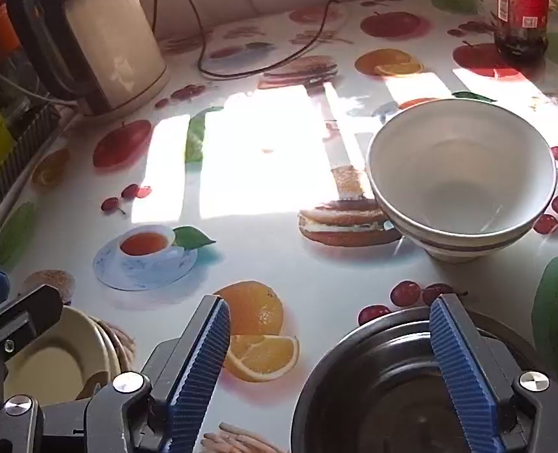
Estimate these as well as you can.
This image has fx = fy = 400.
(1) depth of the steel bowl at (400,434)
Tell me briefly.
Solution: Roughly 7.5 in.
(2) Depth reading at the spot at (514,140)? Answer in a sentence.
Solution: I'd say 8.5 in.
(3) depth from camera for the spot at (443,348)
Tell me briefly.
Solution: 3.8 in or so.
